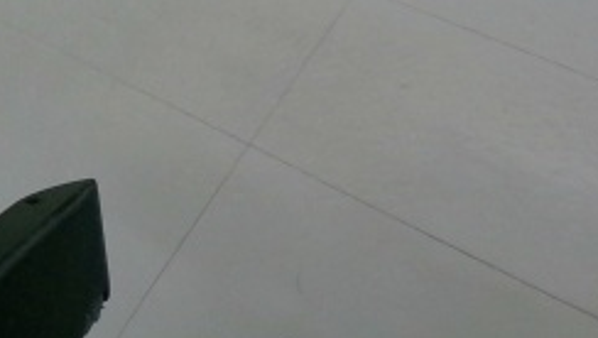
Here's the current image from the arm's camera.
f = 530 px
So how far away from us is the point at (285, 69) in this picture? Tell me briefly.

Measured from the camera, the point at (285, 69) is 22.4 centimetres away.

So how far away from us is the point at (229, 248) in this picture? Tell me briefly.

Measured from the camera, the point at (229, 248) is 19.2 centimetres away.

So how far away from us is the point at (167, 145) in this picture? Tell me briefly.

Measured from the camera, the point at (167, 145) is 21.2 centimetres away.

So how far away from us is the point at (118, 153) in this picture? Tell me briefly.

Measured from the camera, the point at (118, 153) is 21.1 centimetres away.

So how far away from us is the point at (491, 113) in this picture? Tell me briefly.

Measured from the camera, the point at (491, 113) is 21.0 centimetres away.

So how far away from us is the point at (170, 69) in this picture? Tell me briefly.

Measured from the camera, the point at (170, 69) is 22.8 centimetres away.

